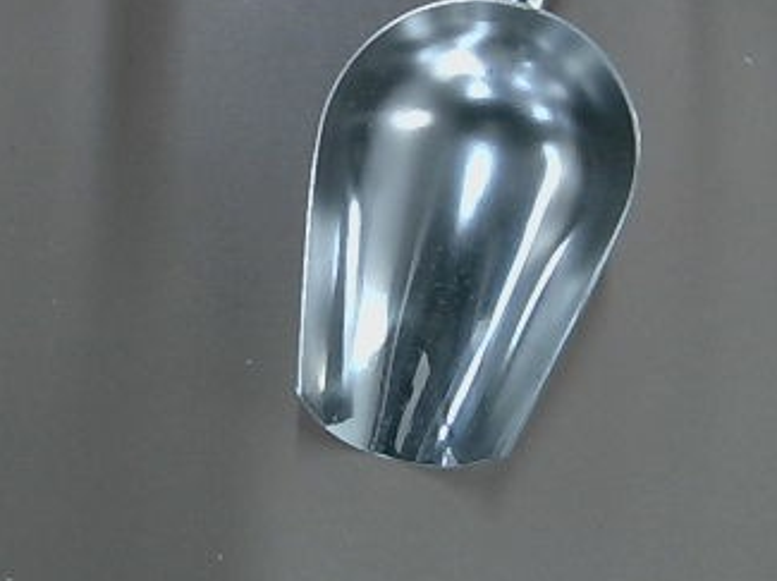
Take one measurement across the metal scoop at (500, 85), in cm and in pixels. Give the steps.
True size ~ 8.7 cm
Edges: (354, 56), (635, 112)
Size in the image = sqrt((635 - 354)**2 + (112 - 56)**2) = 287 px
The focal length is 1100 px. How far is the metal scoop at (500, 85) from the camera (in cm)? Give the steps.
Depth = focal length * true size / size in the image = 1100 * 8.7 / 287 = 33.3 cm
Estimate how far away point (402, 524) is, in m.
0.363
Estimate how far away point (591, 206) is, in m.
0.343
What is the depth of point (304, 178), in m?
0.383
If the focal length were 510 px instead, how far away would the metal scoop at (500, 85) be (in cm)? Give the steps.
Depth = focal length * true size / size in the image = 510 * 8.7 / 287 = 15.5 cm
